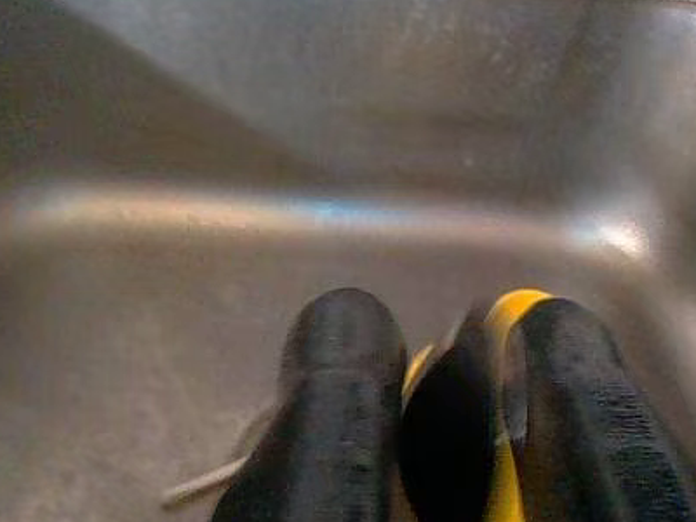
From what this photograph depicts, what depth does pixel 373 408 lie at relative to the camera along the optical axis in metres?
0.071

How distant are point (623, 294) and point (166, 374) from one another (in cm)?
22.2

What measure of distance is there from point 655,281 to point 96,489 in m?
0.269

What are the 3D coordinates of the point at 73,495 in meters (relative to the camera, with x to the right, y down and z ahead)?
(-0.099, 0.085, 0.256)

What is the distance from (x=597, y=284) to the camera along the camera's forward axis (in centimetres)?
34.6

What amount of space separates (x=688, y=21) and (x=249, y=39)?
183mm

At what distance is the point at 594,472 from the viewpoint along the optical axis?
61 millimetres

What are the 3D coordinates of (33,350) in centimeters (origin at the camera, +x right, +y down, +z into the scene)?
(-12.7, 3.7, 29.1)

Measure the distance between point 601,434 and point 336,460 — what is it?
2.5 cm

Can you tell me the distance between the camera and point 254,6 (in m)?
0.287

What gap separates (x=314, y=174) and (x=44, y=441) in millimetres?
164

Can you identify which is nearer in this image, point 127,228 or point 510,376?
point 510,376

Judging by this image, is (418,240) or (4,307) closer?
(4,307)

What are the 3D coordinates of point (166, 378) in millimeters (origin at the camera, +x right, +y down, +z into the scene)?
(-74, 49, 291)

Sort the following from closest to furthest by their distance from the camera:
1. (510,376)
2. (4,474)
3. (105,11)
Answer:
(510,376)
(4,474)
(105,11)

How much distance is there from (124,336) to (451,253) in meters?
0.159

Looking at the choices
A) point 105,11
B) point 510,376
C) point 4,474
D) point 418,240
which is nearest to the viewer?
point 510,376

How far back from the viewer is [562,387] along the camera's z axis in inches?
2.86

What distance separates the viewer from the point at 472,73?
0.308 metres

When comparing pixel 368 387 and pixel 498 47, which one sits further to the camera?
pixel 498 47

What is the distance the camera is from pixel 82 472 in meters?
0.262

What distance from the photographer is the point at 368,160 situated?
1.107 ft

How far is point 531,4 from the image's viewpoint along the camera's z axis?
11.25 inches
